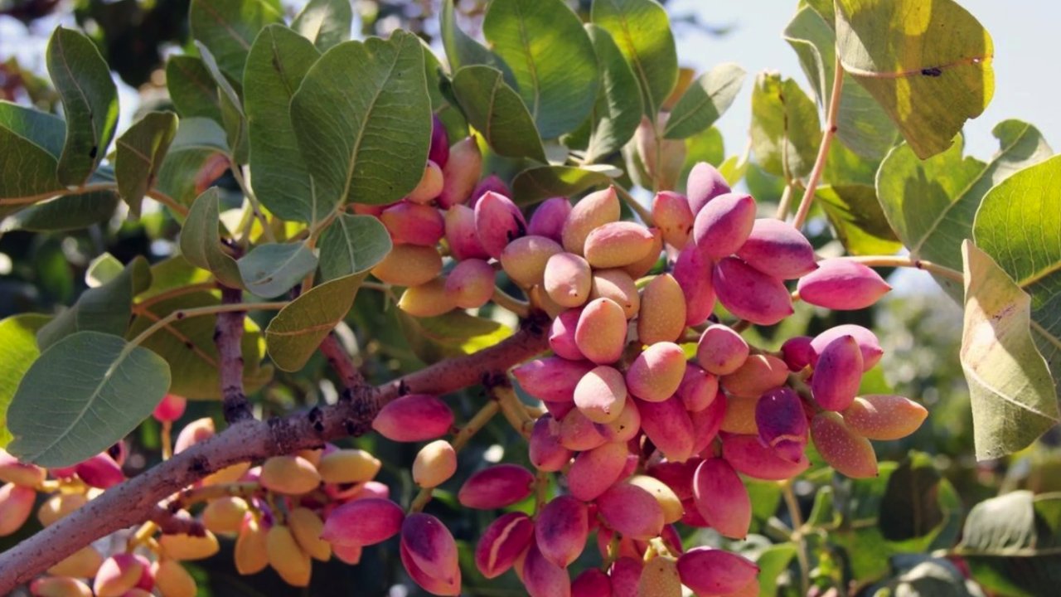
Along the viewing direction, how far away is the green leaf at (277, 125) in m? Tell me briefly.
Depth: 0.433 meters.
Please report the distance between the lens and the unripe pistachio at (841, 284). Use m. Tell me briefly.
The unripe pistachio at (841, 284) sits about 0.403 meters away.
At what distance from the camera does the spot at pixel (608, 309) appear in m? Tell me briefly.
Roughly 0.384 meters.
